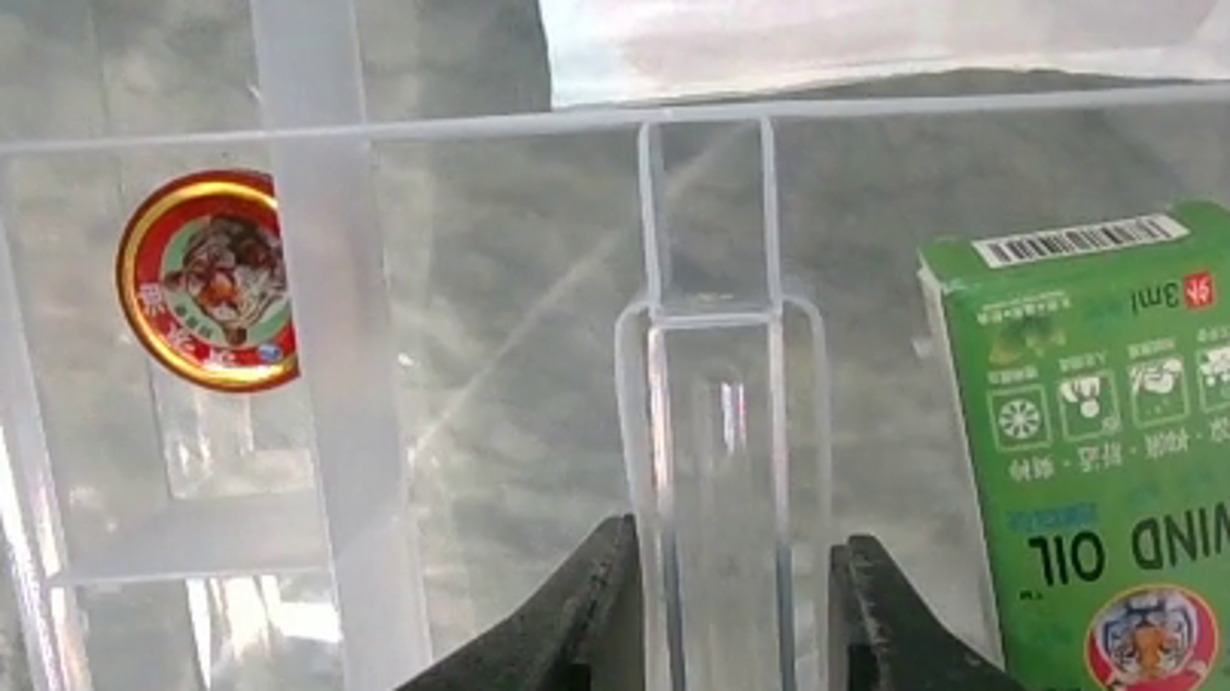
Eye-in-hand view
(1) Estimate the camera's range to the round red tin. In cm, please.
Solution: Depth: 13.8 cm.
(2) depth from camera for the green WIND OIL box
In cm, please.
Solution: The green WIND OIL box sits about 12.9 cm away.
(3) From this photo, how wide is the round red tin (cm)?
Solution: About 1.9 cm.
